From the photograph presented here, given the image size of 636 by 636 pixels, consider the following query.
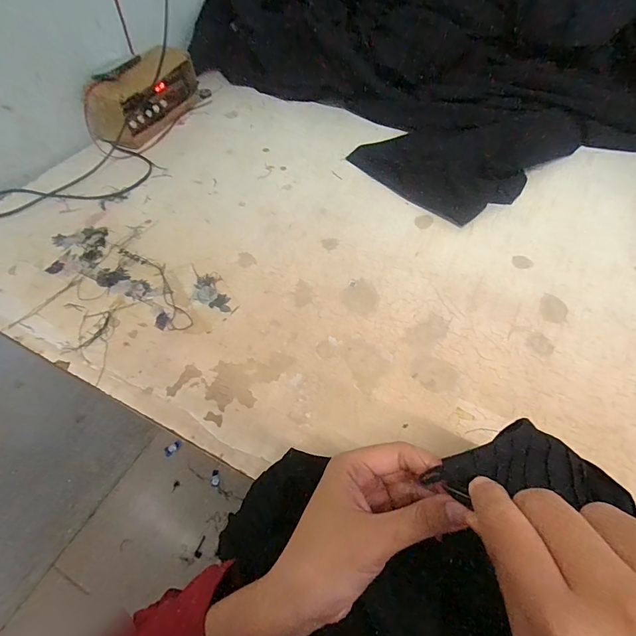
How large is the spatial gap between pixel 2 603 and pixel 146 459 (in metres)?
0.384

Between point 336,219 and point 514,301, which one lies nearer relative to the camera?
point 514,301

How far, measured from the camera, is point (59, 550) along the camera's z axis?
0.929 metres

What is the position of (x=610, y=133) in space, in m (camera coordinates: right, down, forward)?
(0.459, -0.290, 0.602)

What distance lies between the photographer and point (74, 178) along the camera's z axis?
55.8cm

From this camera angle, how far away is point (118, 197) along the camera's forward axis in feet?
1.769

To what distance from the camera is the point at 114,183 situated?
1.804 feet

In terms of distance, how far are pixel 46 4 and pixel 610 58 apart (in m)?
0.796

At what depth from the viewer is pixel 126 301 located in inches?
17.25

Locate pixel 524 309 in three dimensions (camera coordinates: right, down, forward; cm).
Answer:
(22.8, -0.9, 42.2)

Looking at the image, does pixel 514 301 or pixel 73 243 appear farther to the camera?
pixel 73 243

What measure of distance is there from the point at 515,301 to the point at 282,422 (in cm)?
28.9

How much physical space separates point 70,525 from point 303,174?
0.993 m

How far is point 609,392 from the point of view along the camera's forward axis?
1.198ft

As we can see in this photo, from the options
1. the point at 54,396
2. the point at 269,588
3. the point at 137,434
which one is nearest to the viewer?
the point at 269,588

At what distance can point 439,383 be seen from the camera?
374 mm

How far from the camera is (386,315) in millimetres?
419

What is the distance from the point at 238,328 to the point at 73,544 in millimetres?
937

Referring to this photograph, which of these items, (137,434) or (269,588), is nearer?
(269,588)

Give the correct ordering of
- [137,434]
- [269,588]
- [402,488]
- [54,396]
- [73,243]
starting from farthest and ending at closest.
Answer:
[137,434], [54,396], [73,243], [402,488], [269,588]

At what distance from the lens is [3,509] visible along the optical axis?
760 mm

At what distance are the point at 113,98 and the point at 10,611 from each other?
42.71 inches

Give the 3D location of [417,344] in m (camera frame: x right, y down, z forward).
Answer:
(0.104, 0.028, 0.397)
